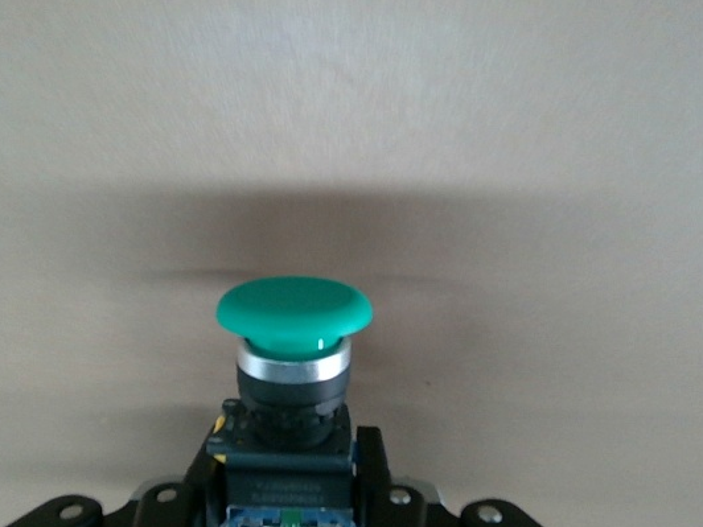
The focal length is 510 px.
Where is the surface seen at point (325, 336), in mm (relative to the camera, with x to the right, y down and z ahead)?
(-6, 17, 119)

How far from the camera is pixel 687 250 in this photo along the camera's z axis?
16.8 centimetres

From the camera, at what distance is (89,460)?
17.8 cm

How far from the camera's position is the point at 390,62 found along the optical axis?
15.3cm

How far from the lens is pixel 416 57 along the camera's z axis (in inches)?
6.02

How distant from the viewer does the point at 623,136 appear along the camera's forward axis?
160 millimetres

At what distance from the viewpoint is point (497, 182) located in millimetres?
161

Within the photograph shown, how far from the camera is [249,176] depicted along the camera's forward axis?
0.520ft

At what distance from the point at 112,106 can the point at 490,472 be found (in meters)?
0.176

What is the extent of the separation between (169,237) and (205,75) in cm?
5.1

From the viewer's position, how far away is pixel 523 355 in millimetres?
174

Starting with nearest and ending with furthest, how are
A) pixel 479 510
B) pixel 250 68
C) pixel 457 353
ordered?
pixel 479 510 → pixel 250 68 → pixel 457 353

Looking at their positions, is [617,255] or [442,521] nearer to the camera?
[442,521]

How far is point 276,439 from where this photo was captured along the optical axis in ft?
0.408

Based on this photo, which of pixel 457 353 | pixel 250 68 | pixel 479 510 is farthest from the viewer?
pixel 457 353

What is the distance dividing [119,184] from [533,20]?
0.134 metres

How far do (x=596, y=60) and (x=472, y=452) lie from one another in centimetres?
13.4

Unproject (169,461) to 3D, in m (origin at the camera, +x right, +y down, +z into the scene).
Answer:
(-0.065, 0.071, 0.178)

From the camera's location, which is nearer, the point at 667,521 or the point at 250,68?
the point at 250,68

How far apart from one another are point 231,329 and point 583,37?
0.131m

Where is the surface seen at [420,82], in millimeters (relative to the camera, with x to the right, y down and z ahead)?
(21, -54, 155)

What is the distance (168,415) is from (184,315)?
0.123 ft

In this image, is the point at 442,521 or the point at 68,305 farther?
the point at 68,305
